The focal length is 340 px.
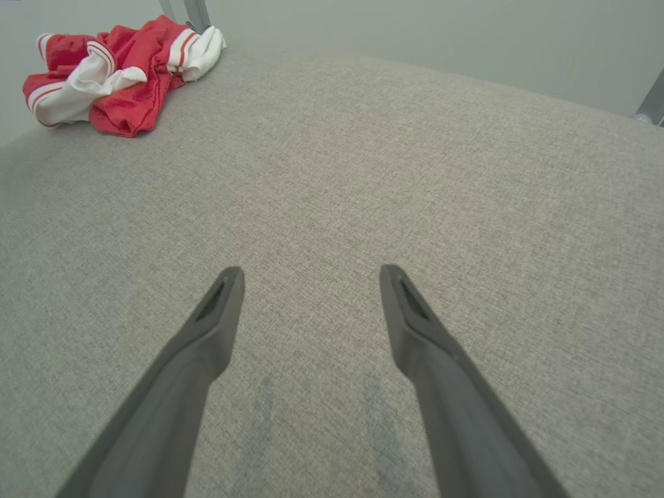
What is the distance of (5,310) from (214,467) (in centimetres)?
19.2

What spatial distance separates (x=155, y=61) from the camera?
0.327m

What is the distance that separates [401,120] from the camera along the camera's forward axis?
288 millimetres

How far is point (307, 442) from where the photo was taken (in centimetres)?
14.7

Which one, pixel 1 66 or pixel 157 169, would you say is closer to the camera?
pixel 157 169

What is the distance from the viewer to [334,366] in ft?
0.539

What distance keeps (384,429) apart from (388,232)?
0.354 ft

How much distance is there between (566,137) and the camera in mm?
268

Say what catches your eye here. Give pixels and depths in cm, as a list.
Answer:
- garment (122, 76): 29.6 cm

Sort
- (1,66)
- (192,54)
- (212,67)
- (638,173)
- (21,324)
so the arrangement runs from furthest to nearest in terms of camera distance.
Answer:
(1,66) → (212,67) → (192,54) → (638,173) → (21,324)

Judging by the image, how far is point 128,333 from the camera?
0.185 meters

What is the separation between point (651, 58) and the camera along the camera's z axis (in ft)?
1.553

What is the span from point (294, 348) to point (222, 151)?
0.182m

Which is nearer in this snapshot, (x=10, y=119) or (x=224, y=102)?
(x=224, y=102)

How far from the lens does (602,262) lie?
7.51 inches

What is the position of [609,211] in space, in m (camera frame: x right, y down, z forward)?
(0.165, -0.022, 0.214)

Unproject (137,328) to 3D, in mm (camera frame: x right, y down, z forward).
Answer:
(-112, 47, 187)

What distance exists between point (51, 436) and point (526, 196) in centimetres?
30.7
